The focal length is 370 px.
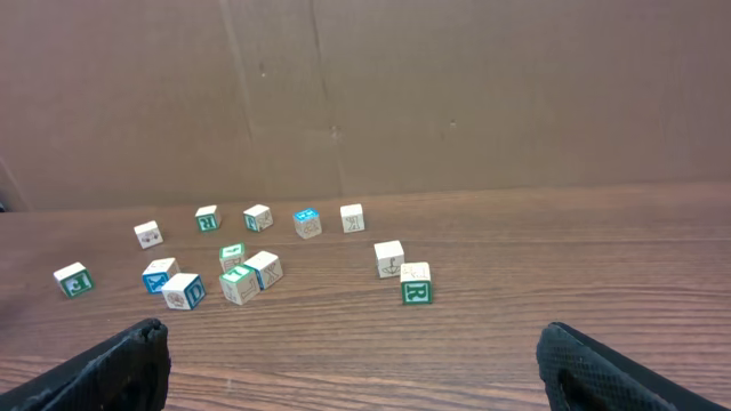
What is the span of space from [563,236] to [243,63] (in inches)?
21.21

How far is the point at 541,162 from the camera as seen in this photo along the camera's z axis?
581 mm

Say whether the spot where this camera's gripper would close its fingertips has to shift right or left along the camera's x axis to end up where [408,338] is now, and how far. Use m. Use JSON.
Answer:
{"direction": "right", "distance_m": 0.043}

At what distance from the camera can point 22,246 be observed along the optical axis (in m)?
0.653

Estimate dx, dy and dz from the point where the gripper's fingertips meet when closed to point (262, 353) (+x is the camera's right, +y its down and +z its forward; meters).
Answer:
(-0.094, 0.106, 0.253)

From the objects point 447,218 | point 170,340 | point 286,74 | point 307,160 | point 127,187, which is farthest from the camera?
point 127,187

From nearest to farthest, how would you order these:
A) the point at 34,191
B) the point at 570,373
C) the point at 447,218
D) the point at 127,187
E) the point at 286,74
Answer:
the point at 570,373
the point at 447,218
the point at 286,74
the point at 127,187
the point at 34,191

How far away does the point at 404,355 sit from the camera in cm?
32.5

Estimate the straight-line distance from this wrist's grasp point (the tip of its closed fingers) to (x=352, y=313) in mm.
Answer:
299

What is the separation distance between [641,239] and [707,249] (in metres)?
0.058

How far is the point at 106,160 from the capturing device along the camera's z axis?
0.755 m

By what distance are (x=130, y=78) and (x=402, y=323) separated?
0.644m

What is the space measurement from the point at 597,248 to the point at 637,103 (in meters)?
0.247

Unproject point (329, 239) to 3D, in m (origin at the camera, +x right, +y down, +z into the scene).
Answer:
(-0.047, 0.050, 0.531)

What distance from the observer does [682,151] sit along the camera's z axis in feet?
1.761

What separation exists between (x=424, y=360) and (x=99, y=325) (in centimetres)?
36.5

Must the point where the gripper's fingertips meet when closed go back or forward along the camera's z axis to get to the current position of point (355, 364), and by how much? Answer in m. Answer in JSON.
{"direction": "forward", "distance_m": 0.228}

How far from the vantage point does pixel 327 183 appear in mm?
667

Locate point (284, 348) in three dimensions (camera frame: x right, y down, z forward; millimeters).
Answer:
(-73, 138, 351)

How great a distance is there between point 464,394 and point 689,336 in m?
0.196

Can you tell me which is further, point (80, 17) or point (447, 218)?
point (80, 17)

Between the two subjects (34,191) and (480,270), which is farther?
(34,191)

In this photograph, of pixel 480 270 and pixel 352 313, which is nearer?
pixel 352 313

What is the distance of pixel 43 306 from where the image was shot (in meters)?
0.468

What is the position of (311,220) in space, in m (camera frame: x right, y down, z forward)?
(-0.073, 0.025, 0.534)

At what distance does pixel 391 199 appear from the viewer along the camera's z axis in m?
0.627

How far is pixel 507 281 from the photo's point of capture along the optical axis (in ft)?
1.299
